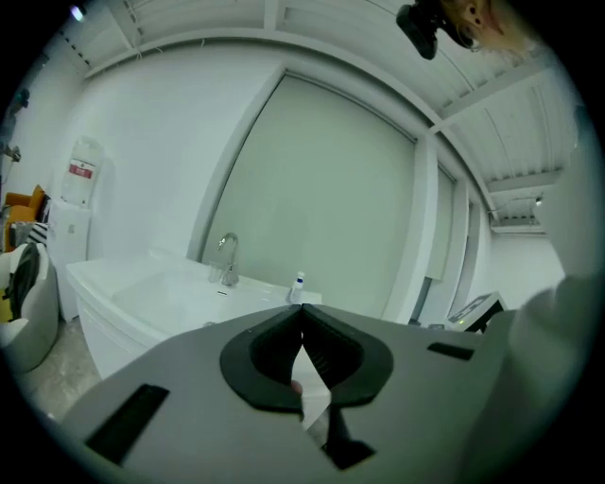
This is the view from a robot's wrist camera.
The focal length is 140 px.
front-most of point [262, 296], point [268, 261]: point [262, 296]
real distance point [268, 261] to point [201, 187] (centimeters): 56
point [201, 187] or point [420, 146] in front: point [201, 187]
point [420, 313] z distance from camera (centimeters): 147
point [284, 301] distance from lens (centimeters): 67
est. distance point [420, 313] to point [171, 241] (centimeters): 267
